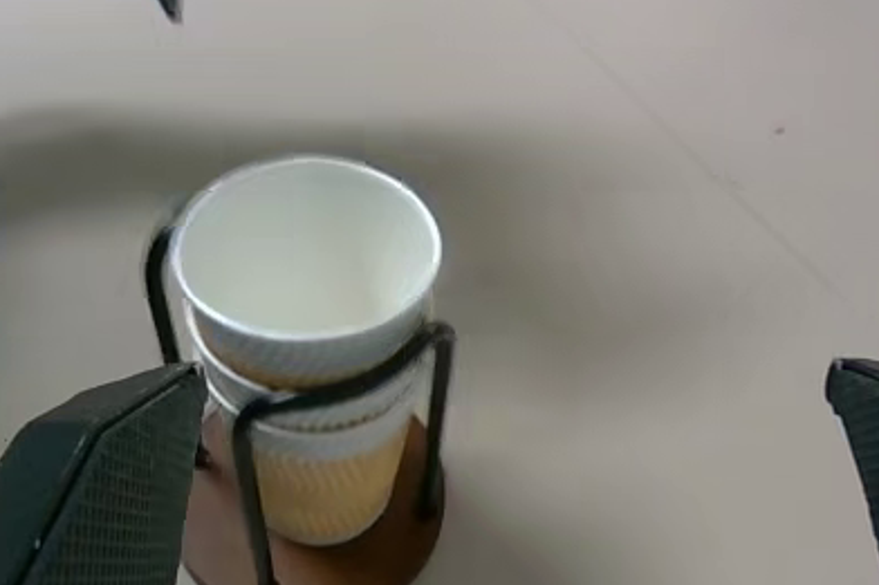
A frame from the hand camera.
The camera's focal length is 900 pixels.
width across the cup @ (306, 263): 7.1 centimetres
the cup @ (306, 263) distance from viewpoint: 27.4 centimetres
